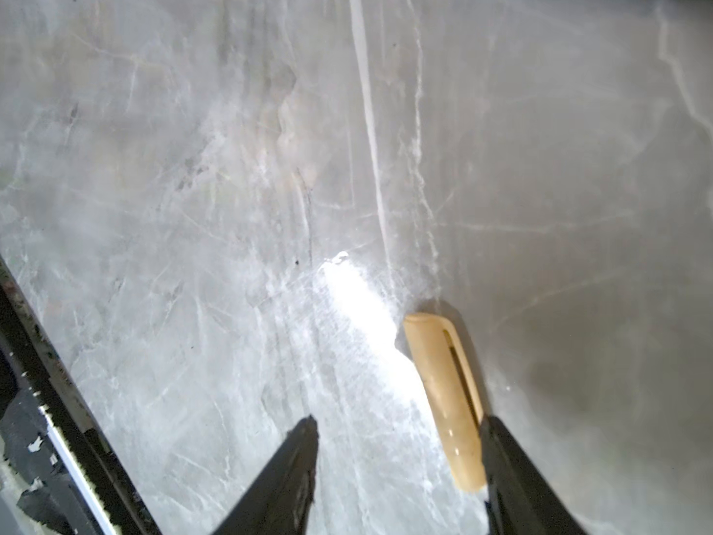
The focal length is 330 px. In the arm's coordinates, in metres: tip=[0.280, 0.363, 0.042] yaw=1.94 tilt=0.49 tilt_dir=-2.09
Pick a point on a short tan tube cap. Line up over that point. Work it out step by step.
Short tan tube cap: pixel (446, 398)
Going straight down, the gripper lands at: (420, 390)
Gap right in the picture ≈ 0.010 m
Gap up in the picture ≈ 0.001 m
Picture right, in the arm's axes = (cos(yaw), sin(yaw)) = (cos(1.94), sin(1.94)) = (-0.361, 0.933)
Picture up, in the arm's axes = (-sin(yaw), cos(yaw)) = (-0.933, -0.361)
Move = gap right × picture right + gap up × picture up = 0.010 × (-0.361, 0.933) + 0.001 × (-0.933, -0.361) = (-0.005, 0.009) m
Goal = tip + move = (0.280, 0.363) + (-0.005, 0.009) = (0.275, 0.372) m
Length of the move = √((-0.005)² + 0.009²) = 0.010 m
Lined up to begin with (within 0.02 m)? 0.010 < 0.02, so yes
